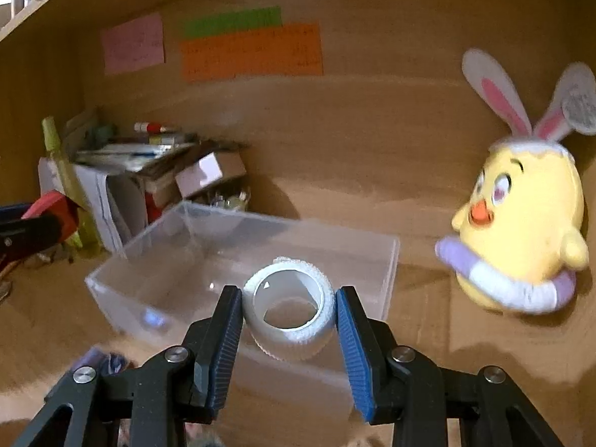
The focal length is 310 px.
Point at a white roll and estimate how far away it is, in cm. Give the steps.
Location: (279, 281)
Edges: (289, 258), (289, 361)
Apparent span = 361 - 258 = 103 px
Real span ≈ 4.3 cm
Distance from the camera = focal length × real span / apparent span = 310 × 4.3 / 103 = 12.9 cm
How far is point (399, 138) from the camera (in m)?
0.36
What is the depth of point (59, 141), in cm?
33.5
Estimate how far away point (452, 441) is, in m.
0.17
